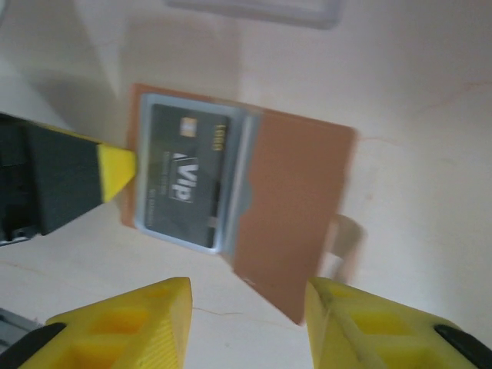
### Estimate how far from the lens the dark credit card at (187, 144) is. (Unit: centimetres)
I'd say 18.8 centimetres.

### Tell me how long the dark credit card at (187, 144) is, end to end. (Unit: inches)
Somewhere around 3.3 inches.

